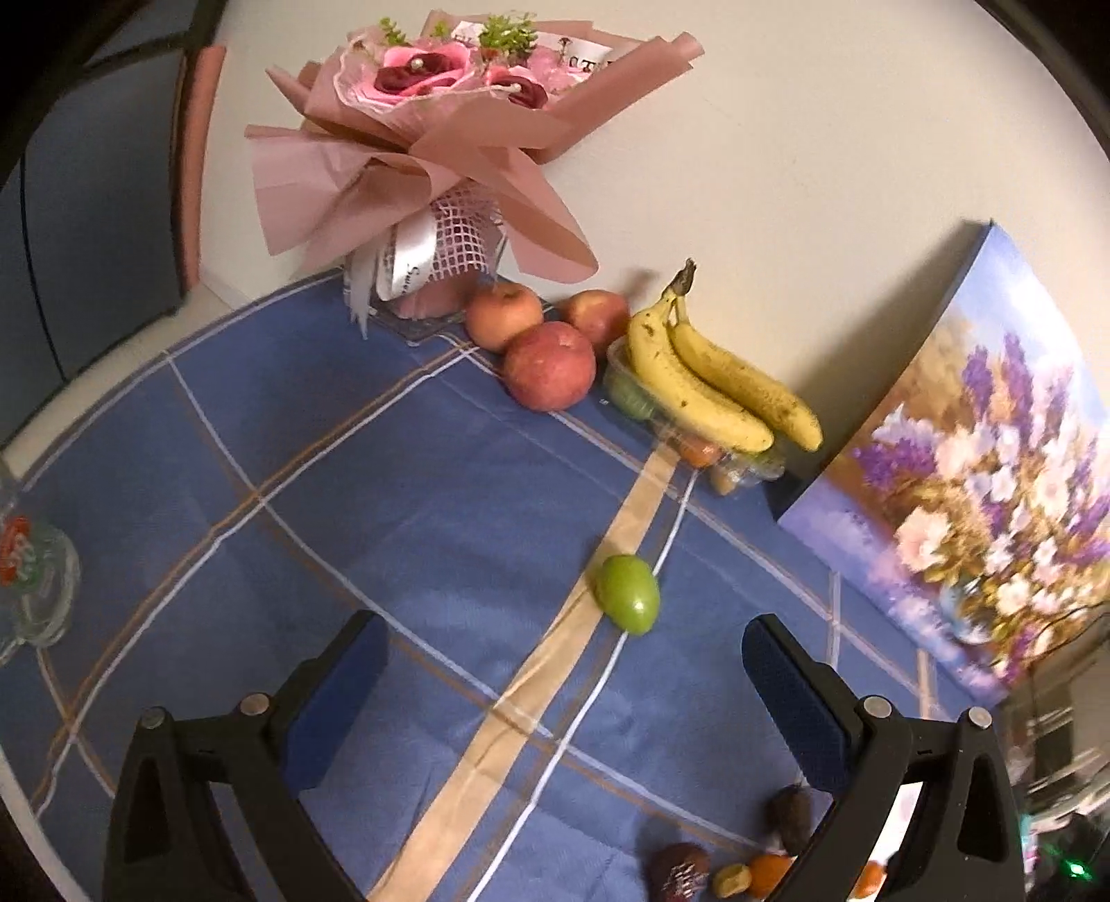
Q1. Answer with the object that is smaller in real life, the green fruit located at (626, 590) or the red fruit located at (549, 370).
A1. the green fruit

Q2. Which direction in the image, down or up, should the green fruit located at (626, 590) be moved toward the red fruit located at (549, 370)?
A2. up

